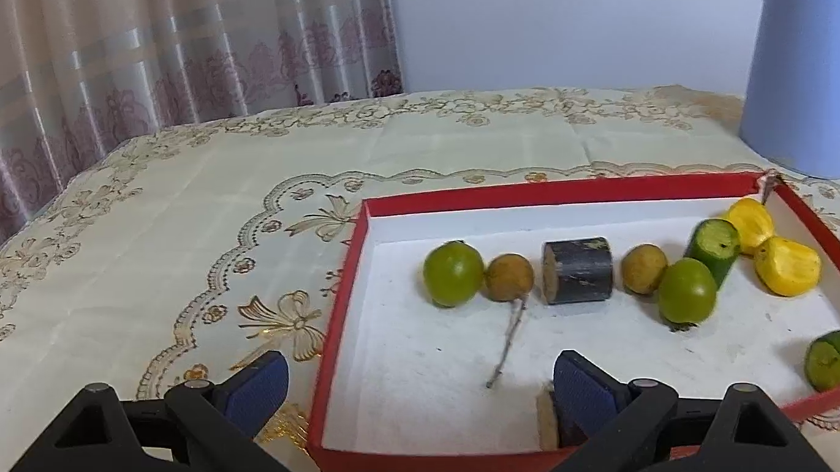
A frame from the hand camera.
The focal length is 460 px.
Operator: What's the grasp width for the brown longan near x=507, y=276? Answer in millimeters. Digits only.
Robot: 27
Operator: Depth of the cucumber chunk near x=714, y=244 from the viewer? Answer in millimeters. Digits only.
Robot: 227
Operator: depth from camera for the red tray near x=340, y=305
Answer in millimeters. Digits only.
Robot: 230
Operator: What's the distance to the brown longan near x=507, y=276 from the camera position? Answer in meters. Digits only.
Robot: 0.243
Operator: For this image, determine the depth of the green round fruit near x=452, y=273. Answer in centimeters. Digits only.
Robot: 24.3
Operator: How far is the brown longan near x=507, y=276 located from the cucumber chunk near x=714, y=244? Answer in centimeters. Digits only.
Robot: 12.6
